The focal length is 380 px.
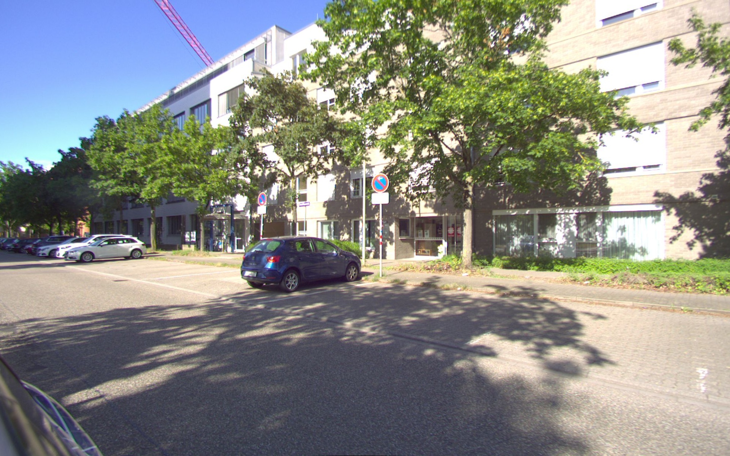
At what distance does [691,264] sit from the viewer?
10.8 m

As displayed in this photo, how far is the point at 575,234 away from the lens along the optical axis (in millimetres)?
15402

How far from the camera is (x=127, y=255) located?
78.5 ft

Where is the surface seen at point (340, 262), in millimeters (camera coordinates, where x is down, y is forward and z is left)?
(1043, 11250, 555)

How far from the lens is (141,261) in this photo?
2449cm

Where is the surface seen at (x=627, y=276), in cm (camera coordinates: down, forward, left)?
(121, 943, -666)

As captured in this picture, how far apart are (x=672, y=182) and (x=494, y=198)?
20.7ft

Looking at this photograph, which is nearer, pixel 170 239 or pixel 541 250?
pixel 541 250

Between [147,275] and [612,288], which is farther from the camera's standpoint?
[147,275]

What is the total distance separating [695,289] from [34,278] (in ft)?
68.1

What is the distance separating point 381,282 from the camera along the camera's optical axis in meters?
11.6

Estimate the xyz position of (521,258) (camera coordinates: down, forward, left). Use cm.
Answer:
(124, 1540, -656)

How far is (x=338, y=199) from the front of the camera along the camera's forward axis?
24.2m

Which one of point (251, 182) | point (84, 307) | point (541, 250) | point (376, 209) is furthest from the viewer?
point (251, 182)

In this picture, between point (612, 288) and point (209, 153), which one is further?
point (209, 153)

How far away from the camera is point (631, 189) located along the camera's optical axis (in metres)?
14.0

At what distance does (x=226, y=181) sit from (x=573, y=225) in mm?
19834

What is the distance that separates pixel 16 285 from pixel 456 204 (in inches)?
616

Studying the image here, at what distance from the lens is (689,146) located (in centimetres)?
1300

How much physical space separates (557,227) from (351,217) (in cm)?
1159

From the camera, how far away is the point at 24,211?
151 feet

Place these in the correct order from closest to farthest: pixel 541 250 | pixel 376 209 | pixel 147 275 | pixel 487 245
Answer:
pixel 147 275 < pixel 541 250 < pixel 487 245 < pixel 376 209

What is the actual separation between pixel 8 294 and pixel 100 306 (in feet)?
12.6
